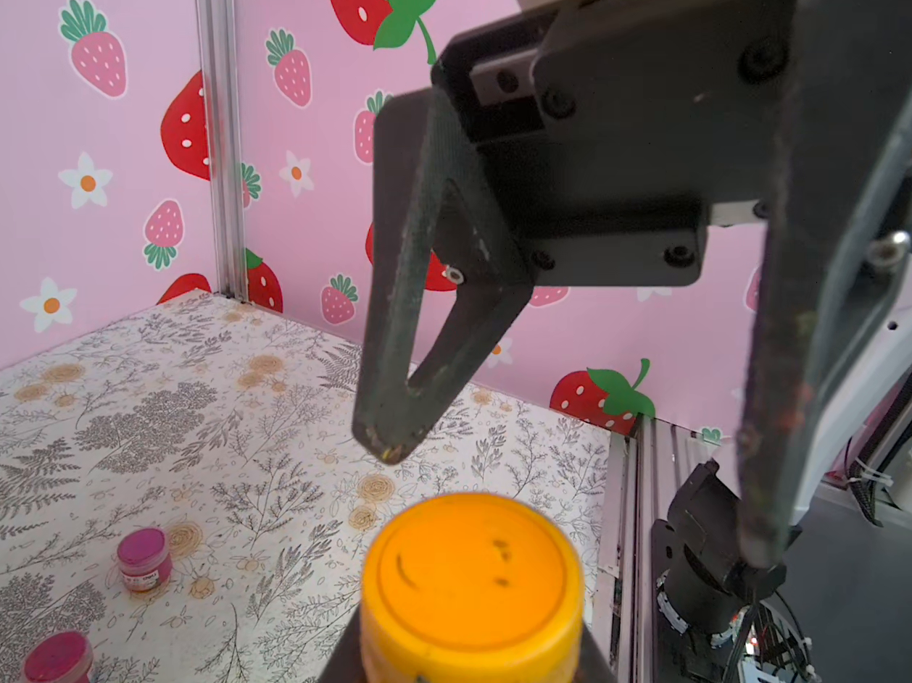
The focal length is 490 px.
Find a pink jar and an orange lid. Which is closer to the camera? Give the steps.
Pink jar: pixel (143, 555), depth ~ 37.3 cm
Orange lid: pixel (472, 571), depth ~ 6.8 cm
Comparison: 6.8 < 37.3
Answer: orange lid
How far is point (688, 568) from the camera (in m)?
0.417
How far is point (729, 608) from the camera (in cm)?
40.5
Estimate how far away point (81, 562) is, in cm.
39.2
